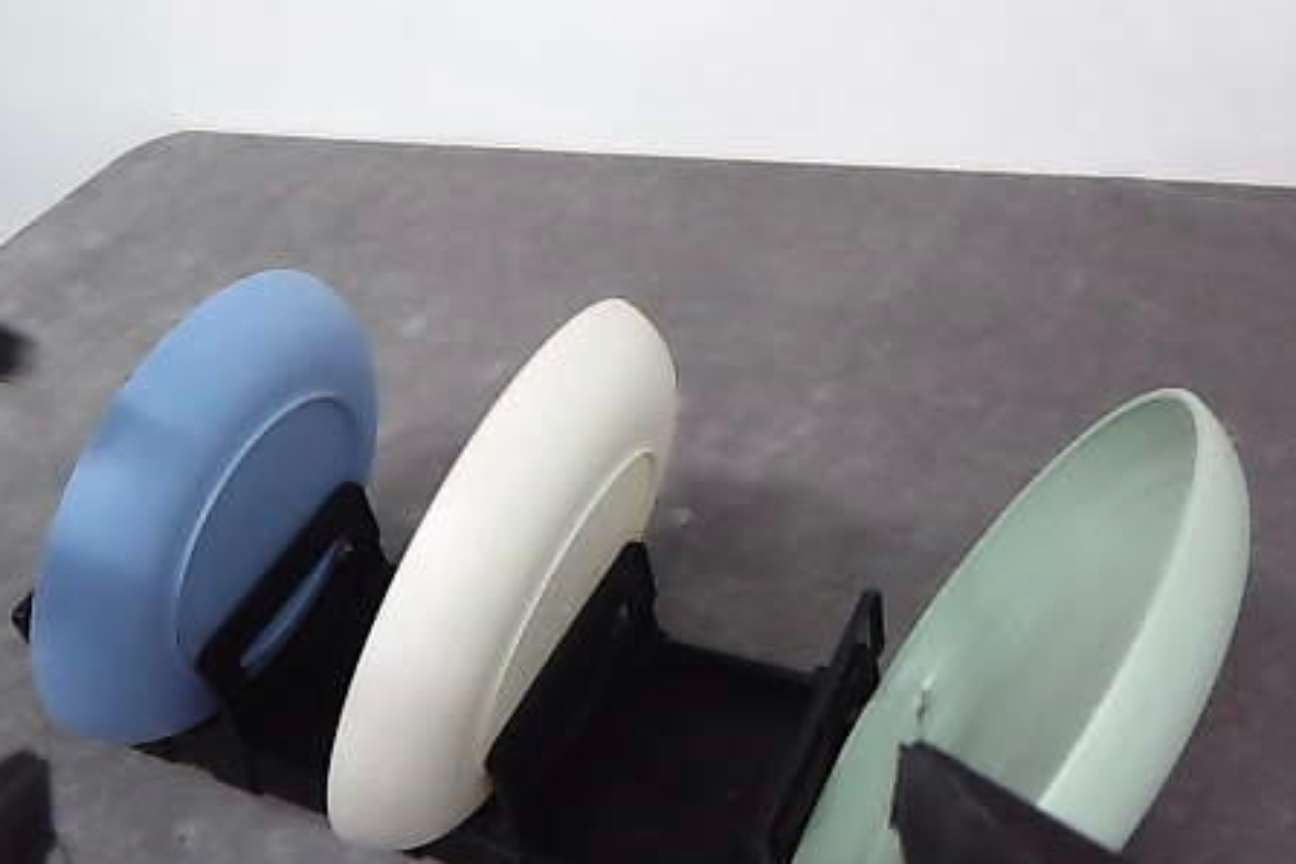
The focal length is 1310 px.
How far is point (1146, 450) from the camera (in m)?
0.367
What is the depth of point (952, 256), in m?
0.674
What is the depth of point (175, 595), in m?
0.457
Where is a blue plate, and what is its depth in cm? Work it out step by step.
Position in the image: (247, 416)
Endpoints: (56, 717), (335, 297)
Span in the image = sqrt((335 - 56)^2 + (717 - 297)^2) = 504 px
Actual span: about 18.4 cm
Depth = focal length * actual span / span in the image = 1310 * 18.4 / 504 = 47.8 cm
